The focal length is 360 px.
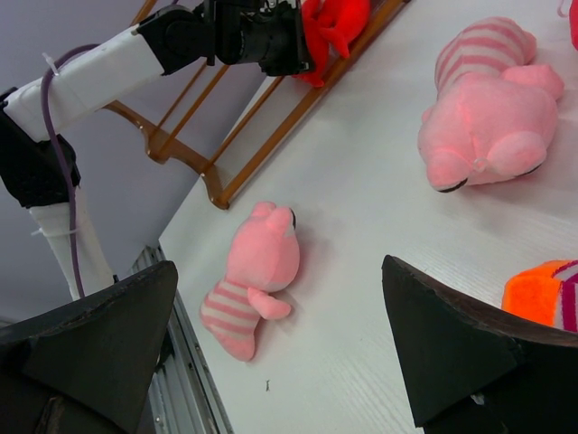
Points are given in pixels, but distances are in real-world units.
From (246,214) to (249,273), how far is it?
0.721ft

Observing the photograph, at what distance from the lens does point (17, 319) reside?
2.687 ft

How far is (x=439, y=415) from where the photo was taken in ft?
0.302

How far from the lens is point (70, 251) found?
0.514 meters

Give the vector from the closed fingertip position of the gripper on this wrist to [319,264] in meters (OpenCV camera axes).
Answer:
(0.041, 0.037, 0.300)

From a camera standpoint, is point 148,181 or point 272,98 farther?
point 148,181

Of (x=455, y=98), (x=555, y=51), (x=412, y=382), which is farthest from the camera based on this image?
(x=555, y=51)

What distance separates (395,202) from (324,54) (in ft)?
1.083

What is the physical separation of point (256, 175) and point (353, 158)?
23.6 cm

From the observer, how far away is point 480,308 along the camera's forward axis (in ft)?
0.291

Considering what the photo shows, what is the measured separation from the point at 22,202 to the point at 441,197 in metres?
0.502

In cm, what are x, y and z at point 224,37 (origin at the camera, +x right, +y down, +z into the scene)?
(-7.7, -21.1, 41.1)

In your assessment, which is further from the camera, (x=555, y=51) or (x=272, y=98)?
(x=272, y=98)

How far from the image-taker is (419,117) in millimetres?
443

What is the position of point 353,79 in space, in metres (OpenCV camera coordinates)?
(0.104, -0.234, 0.592)

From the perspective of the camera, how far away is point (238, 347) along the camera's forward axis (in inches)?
17.32

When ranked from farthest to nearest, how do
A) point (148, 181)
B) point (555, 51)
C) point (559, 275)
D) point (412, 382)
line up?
1. point (148, 181)
2. point (555, 51)
3. point (559, 275)
4. point (412, 382)

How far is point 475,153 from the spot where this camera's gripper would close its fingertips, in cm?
22.2

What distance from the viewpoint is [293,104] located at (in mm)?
693

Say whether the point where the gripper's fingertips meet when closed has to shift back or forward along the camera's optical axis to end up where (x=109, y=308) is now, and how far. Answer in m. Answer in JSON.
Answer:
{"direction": "back", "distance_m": 0.055}

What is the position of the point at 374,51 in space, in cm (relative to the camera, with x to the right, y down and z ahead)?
(13.8, -27.6, 58.5)

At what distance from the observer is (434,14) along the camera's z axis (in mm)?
519

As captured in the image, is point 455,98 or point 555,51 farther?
point 555,51

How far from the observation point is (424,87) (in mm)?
463

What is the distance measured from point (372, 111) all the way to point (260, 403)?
414 mm

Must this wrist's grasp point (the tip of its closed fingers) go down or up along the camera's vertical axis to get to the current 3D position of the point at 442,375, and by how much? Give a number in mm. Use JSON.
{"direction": "down", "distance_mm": 20}

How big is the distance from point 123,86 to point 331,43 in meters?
0.338
